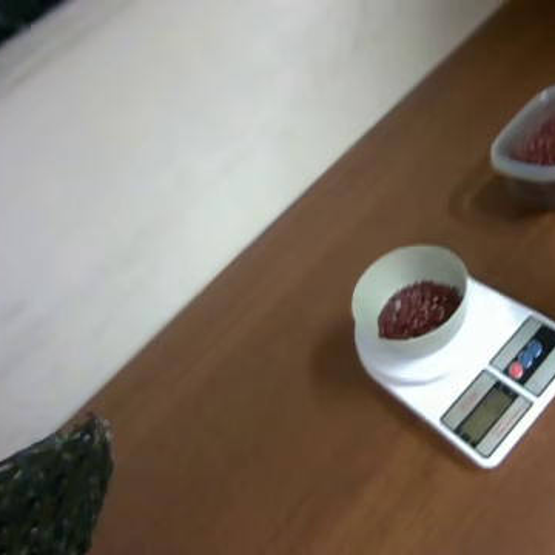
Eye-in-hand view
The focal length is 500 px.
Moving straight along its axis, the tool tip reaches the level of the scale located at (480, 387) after 311 mm.
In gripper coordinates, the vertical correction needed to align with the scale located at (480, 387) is 230 mm down.
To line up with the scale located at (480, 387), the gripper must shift right.
